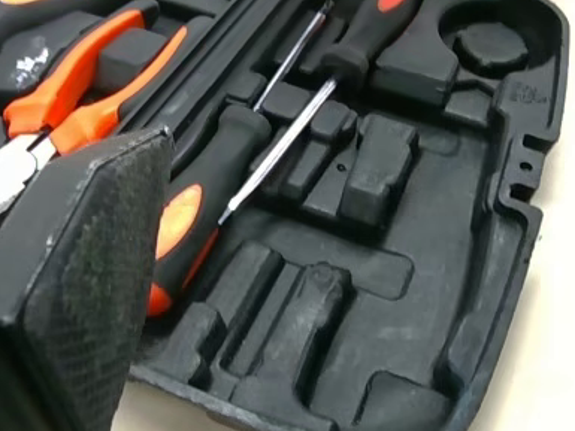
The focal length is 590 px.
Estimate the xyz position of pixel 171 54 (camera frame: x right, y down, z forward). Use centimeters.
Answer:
(-5.1, -7.1, 26.3)

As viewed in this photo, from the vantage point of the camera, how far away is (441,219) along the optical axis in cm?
23.0

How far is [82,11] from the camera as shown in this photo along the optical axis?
288 mm

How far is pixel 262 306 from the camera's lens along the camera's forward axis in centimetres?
20.6

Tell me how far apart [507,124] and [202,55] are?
0.440ft

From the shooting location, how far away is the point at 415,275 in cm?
21.7

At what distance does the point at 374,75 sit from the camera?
10.42 inches

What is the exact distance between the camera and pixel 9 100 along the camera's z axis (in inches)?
9.87

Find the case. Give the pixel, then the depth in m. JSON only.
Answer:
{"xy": [469, 209], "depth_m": 0.233}

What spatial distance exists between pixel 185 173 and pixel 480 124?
128 mm

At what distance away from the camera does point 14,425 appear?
64 millimetres

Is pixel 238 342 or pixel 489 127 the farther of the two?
pixel 489 127

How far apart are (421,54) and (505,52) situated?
45 mm

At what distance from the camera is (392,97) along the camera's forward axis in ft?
0.87

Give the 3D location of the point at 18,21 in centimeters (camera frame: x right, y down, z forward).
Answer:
(-12.2, -8.9, 27.6)

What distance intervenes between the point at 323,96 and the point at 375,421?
13.5cm
